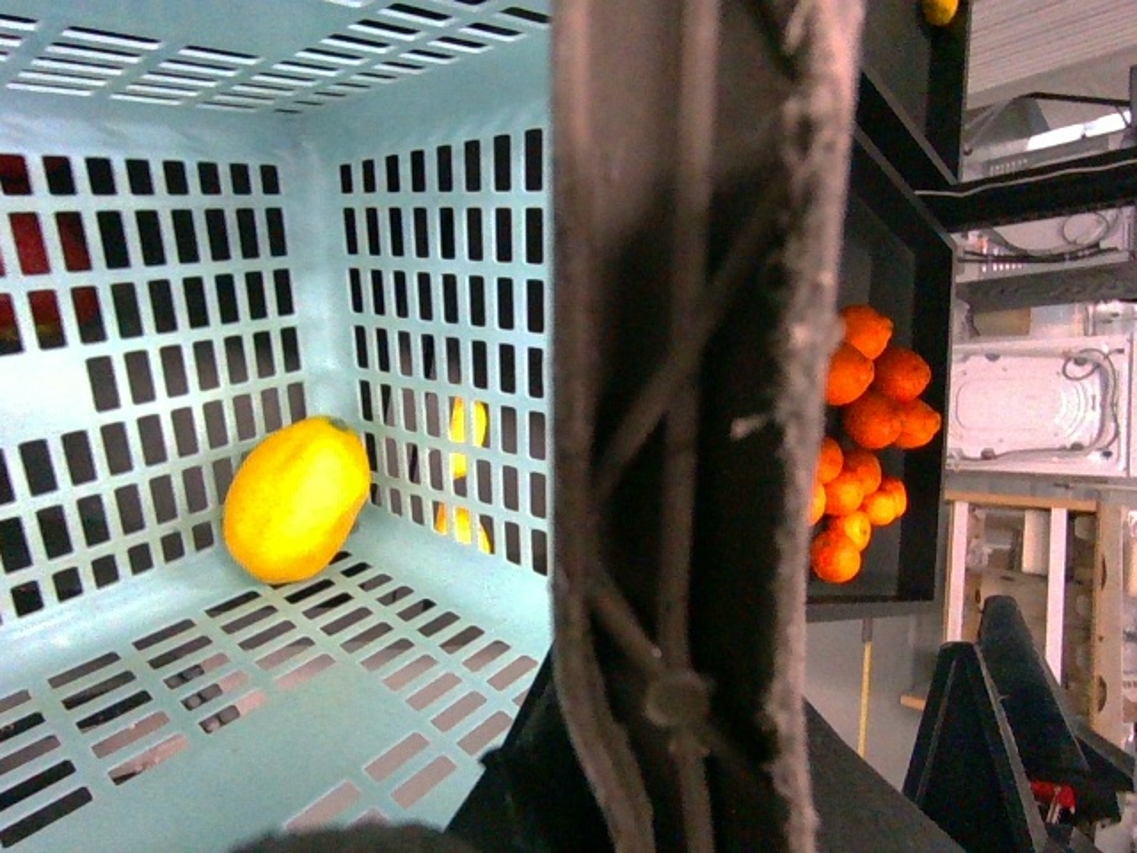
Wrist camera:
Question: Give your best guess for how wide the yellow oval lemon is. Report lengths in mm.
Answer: 55mm.

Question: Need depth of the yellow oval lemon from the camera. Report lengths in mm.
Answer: 305mm.

